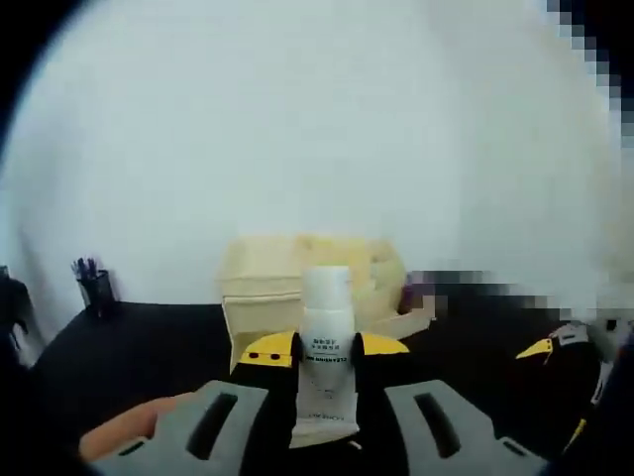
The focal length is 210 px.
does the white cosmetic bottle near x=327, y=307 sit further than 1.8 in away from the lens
yes
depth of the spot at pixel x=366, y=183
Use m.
approximately 0.488 m
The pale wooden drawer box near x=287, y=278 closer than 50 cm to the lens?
yes
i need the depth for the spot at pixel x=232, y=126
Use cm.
approximately 36.5 cm
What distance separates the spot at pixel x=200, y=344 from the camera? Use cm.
approximately 28.2 cm
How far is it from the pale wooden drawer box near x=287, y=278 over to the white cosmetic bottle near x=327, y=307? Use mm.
approximately 134 mm
